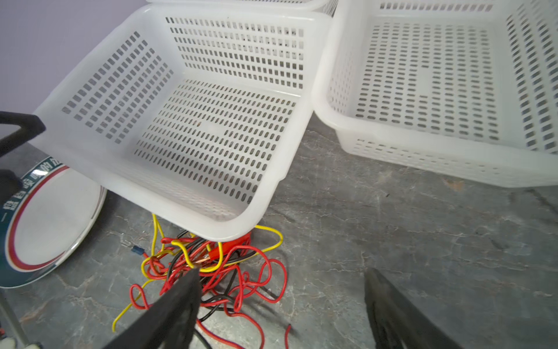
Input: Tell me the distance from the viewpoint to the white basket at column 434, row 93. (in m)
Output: 0.280
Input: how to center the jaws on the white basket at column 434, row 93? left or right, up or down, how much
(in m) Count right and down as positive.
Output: 0.222, -0.050
